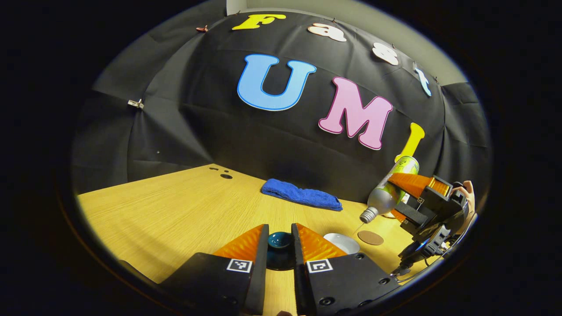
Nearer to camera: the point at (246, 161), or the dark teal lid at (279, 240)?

The dark teal lid at (279, 240)

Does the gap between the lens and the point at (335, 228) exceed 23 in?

No

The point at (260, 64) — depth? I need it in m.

About 0.52 m

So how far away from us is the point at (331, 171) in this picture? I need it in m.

About 0.70 m

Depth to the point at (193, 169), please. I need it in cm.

About 53 cm

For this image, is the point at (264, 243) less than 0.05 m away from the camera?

No

